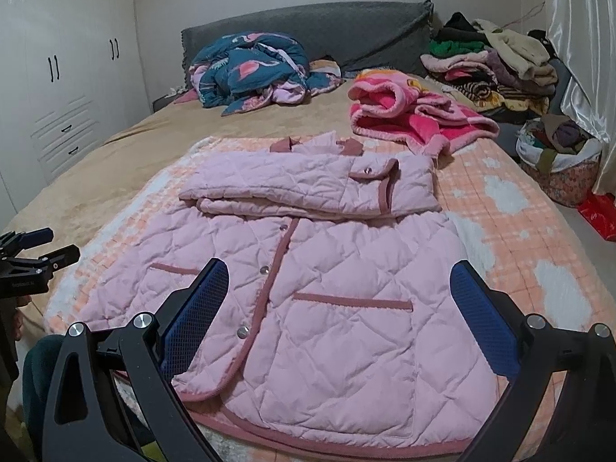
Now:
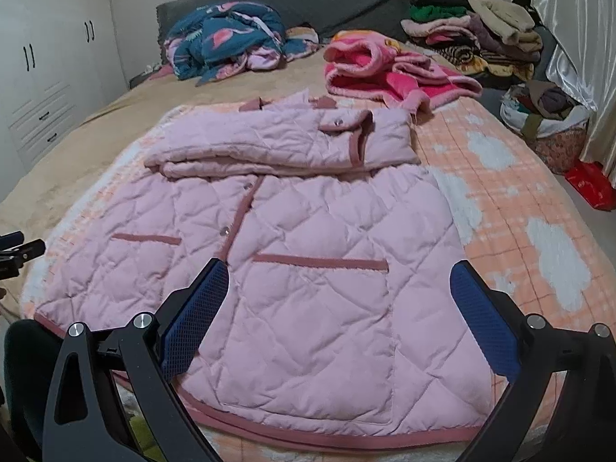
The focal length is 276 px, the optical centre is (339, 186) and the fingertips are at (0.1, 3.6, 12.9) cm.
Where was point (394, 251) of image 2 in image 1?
[418, 293]
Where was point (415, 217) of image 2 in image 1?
[436, 262]
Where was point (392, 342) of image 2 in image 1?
[415, 370]
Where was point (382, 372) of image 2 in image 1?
[406, 394]
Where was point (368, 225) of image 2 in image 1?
[396, 269]
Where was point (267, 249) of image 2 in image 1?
[306, 289]
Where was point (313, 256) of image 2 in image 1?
[347, 296]
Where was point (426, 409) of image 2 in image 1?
[441, 425]
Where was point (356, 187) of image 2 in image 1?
[384, 233]
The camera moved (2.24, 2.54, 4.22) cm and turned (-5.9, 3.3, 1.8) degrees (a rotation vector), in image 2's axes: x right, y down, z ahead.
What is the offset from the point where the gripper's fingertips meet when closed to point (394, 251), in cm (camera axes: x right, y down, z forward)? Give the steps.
Same point in image 1: (418, 293)
Lens distortion: small
Without the rotation = (418, 293) rotated by (5.9, -3.3, -1.8) degrees = (401, 258)
Shift in x = 401 - 394 = 7 px, too small to triangulate
Depth ≈ 27.9 cm
Right of the camera ≈ 5.8 cm
Down from the camera ≈ 6.8 cm
From the fingertips = (right, down, depth) - fingertips = (5.8, 6.8, 27.9) - (0.1, 3.6, 12.9) = (5.7, 3.2, 15.0) cm
Would the fingertips close on that exact spot? no
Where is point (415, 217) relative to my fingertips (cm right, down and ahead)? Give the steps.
Same point in image 1: (436, 262)
Lens distortion: too large to triangulate
Depth ≈ 31.3 cm
Right of the camera ≈ 8.8 cm
Down from the camera ≈ 3.6 cm
From the fingertips = (right, down, depth) - fingertips = (8.8, 3.6, 31.3) - (0.1, 3.6, 12.9) = (8.7, 0.0, 18.4) cm
Would the fingertips close on that exact spot? no
